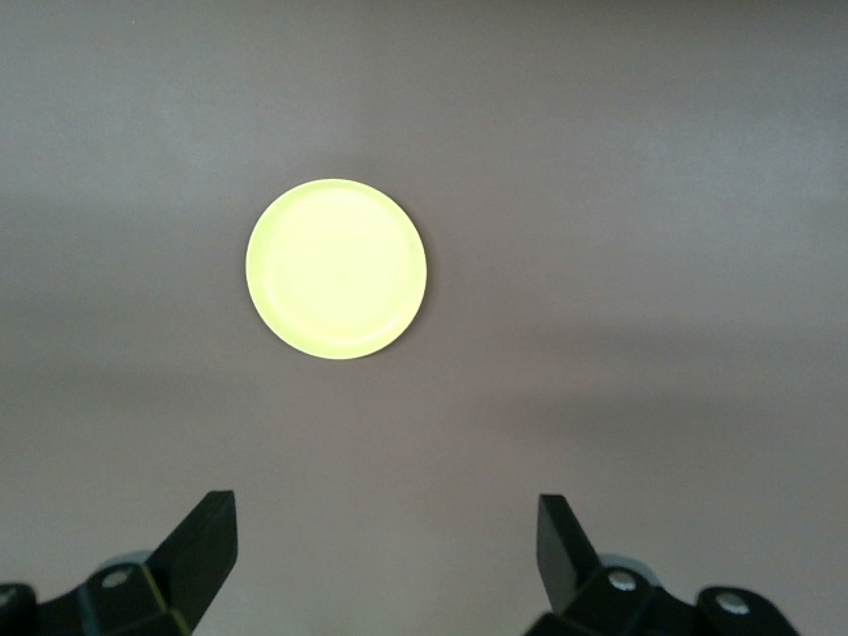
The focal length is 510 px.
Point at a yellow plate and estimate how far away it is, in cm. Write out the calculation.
Position in the image: (337, 264)
Opposite edges: (336, 179), (336, 358)
Size in pixels = 358 - 179 = 179 px
Physical size ≈ 18.5 cm
Distance from the camera = focal length * physical size / size in pixels = 510 * 18.5 / 179 = 52.7 cm
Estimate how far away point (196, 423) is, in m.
0.573
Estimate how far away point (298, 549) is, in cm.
60.0
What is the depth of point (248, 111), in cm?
51.2
